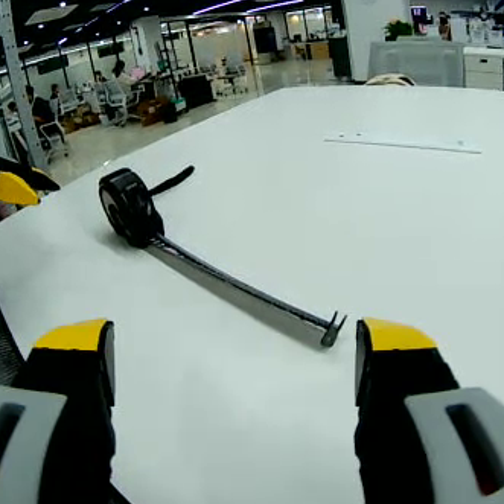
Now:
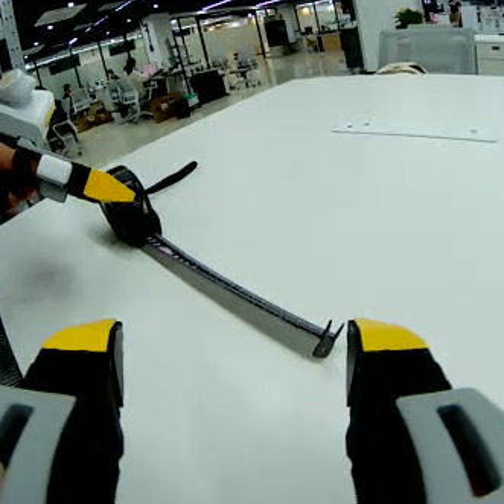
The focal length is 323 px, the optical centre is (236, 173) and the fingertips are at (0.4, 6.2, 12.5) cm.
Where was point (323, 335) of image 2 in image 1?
[329, 326]
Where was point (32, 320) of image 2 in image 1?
[33, 318]
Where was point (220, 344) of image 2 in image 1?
[229, 338]
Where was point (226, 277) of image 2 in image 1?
[231, 276]
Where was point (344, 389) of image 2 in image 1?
[353, 386]
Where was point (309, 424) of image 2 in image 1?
[313, 416]
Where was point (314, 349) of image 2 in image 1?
[321, 339]
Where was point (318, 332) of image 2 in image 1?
[325, 323]
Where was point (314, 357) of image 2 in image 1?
[320, 347]
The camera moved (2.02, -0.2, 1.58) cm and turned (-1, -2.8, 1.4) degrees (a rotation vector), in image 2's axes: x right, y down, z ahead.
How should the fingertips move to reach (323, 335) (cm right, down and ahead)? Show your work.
In image 1: (329, 326)
Lens distortion: too large to triangulate
Depth by eye ≈ 17.5 cm
Right of the camera ≈ 5.3 cm
Down from the camera ≈ 10.0 cm
Offset = (right, down, depth) − fingertips = (5.3, 10.0, 17.5) − (0.4, 6.2, 12.5) = (4.9, 3.8, 5.0) cm
Between the fingers? no
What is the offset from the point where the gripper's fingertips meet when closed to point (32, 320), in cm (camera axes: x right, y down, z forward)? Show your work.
In image 1: (33, 318)
Lens distortion: too large to triangulate
Depth by eye ≈ 25.6 cm
Right of the camera ≈ -20.8 cm
Down from the camera ≈ 15.0 cm
Offset = (right, down, depth) − fingertips = (-20.8, 15.0, 25.6) − (0.4, 6.2, 12.5) = (-21.2, 8.8, 13.1) cm
Between the fingers? no
